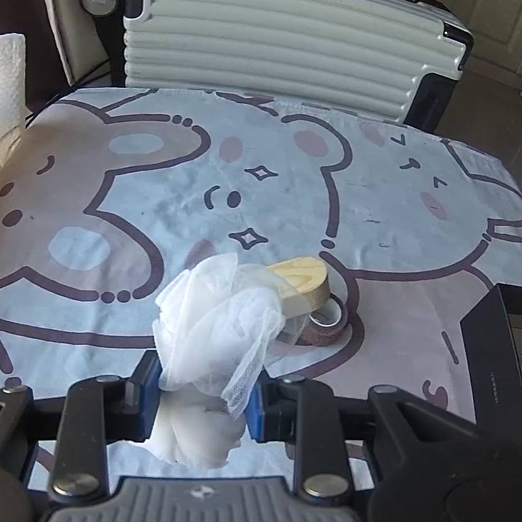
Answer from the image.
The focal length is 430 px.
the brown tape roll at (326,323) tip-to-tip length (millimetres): 48
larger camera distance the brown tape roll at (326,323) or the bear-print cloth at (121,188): bear-print cloth
